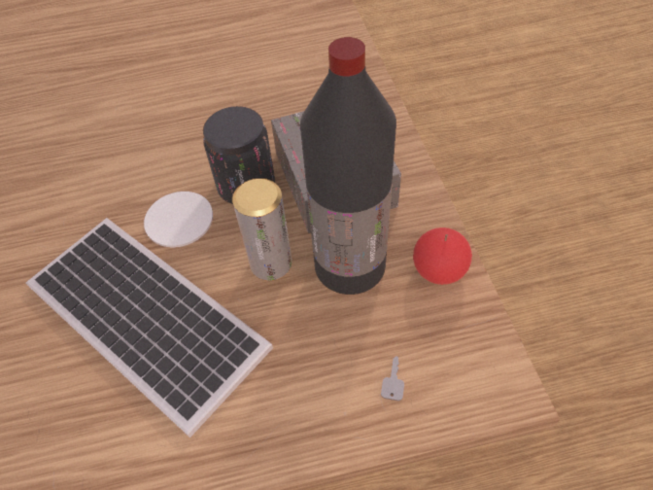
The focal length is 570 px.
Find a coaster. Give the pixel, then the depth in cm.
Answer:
(178, 219), 76.4 cm

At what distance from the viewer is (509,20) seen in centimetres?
232.2

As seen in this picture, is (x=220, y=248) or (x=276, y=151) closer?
(x=220, y=248)

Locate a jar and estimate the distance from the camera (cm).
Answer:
(237, 149), 69.1 cm

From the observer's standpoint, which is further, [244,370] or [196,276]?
[196,276]

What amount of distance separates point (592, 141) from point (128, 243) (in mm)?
1666

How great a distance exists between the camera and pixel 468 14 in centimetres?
236.3

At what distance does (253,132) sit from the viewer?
700 millimetres

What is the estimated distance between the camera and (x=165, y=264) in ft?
2.32

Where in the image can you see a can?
(263, 227)

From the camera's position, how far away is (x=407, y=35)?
229.9 cm

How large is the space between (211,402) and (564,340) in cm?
116.5

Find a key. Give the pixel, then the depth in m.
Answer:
(393, 384), 0.619 m

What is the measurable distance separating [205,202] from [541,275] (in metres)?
1.15

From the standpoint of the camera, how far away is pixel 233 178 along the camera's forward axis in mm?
727

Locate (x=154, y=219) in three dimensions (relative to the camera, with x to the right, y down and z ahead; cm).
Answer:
(-23.3, -3.5, 76.5)

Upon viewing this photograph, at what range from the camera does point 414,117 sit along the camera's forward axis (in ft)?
6.63

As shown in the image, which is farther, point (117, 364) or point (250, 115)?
point (250, 115)

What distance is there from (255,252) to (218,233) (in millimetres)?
116

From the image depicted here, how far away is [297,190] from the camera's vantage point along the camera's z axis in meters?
0.72

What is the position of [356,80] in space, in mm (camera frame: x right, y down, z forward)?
(24, -135, 472)
